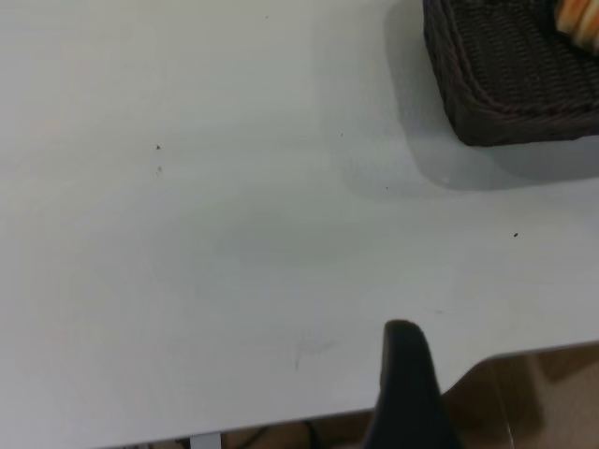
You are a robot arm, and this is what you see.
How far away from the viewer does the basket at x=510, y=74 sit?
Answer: Approx. 49.3 cm.
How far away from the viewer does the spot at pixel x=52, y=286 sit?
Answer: Approx. 42.8 cm.
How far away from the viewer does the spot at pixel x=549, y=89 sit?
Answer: Approx. 48.3 cm.
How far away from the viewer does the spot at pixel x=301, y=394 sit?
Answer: Approx. 39.7 cm.
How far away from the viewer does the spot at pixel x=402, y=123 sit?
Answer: Approx. 49.6 cm.
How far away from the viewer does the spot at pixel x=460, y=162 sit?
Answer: Approx. 48.2 cm.
